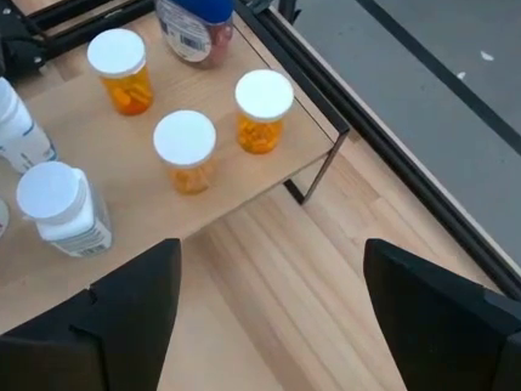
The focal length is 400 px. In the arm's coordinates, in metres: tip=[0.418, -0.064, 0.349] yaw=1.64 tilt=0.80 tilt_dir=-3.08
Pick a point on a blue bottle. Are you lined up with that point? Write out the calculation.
Blue bottle: at (192, 9)
Going straight down, the gripper lands at: (248, 340)
Error right in the image ≈ -0.050 m
Error up in the image ≈ 0.239 m
Image right, in the arm's axes = (cos(yaw), sin(yaw)) = (cos(1.64), sin(1.64)) = (-0.069, 0.998)
Image up, in the arm's axes = (-sin(yaw), cos(yaw)) = (-0.998, -0.069)
Move = error right · image right + error up · image up = -0.050 · (-0.069, 0.998) + 0.239 · (-0.998, -0.069) = (-0.235, -0.066) m
New position = tip + move = (0.418, -0.064) + (-0.235, -0.066) = (0.183, -0.130) m
Distance to move = √((-0.235)² + (-0.066)²) = 0.244 m
Lined up (within 0.02 m)? 0.244 ≥ 0.02, so no
